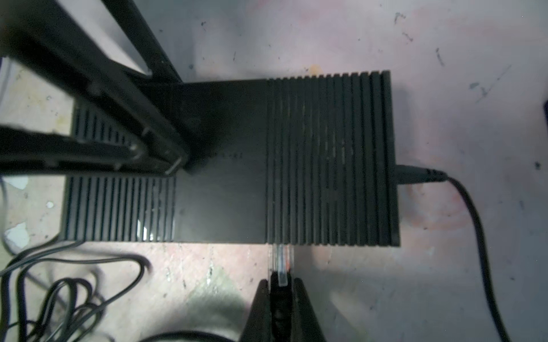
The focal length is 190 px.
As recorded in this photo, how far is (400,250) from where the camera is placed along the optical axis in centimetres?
9.7

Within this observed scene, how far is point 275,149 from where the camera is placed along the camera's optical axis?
0.084 m

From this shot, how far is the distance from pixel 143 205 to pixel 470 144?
0.530 ft

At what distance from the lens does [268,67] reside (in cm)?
11.2

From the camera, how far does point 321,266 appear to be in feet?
0.324

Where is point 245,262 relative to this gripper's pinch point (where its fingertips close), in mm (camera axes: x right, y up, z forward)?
(-16, 9, 7)

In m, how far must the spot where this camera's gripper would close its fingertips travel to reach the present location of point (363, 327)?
0.046

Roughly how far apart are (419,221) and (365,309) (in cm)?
4.9

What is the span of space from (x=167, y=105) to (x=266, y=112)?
0.156ft

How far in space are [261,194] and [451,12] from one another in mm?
142

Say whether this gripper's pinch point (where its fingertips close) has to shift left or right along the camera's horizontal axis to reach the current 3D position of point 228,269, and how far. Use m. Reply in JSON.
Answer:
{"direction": "left", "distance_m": 0.026}

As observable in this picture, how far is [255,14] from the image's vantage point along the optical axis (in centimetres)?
11.6

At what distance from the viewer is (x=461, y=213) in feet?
0.316

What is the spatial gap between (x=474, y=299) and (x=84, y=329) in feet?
0.664

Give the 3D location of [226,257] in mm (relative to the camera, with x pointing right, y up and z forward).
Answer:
(-28, -39, 103)

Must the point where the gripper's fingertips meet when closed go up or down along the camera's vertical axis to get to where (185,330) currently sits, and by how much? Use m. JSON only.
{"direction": "down", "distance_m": 0.024}

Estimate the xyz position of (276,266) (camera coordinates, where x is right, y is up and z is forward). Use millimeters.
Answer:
(-1, -37, 86)

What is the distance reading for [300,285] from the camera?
0.291 feet

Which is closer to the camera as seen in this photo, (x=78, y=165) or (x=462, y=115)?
(x=78, y=165)

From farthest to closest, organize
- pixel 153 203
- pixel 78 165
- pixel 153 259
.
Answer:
pixel 153 259 > pixel 153 203 > pixel 78 165

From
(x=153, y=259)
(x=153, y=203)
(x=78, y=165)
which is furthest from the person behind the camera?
(x=153, y=259)

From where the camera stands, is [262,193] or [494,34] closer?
[262,193]

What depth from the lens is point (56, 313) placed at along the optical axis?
0.354 ft

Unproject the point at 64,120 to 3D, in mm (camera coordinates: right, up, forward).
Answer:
(-132, 34, 119)

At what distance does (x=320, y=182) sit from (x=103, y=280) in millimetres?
129

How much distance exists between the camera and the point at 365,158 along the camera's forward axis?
80mm
